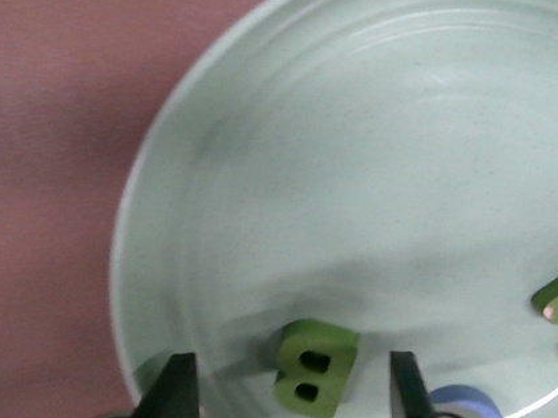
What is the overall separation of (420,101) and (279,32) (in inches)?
1.81

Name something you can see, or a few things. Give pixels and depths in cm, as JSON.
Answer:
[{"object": "mint green plate", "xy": [298, 67], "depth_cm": 14.3}]

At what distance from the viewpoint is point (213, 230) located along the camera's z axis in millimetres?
160

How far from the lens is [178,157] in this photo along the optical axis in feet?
0.467

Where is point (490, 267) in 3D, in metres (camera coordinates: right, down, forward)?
(0.067, 0.019, 0.159)

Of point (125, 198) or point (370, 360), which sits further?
point (370, 360)

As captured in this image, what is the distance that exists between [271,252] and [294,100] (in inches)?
1.89

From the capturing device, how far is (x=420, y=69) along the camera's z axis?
5.64 inches

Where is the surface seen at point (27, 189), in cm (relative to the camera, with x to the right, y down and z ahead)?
(-7.8, -0.6, 16.7)

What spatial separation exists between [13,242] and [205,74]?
91mm

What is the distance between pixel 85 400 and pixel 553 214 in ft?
0.553

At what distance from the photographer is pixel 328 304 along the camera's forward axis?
0.167 m

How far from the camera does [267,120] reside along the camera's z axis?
0.150 m

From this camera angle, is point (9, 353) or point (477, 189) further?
point (9, 353)

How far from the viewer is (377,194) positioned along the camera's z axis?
0.155 meters

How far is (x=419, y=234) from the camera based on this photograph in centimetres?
15.8

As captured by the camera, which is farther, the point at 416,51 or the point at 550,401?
the point at 550,401

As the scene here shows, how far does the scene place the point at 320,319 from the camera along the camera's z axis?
0.168 metres
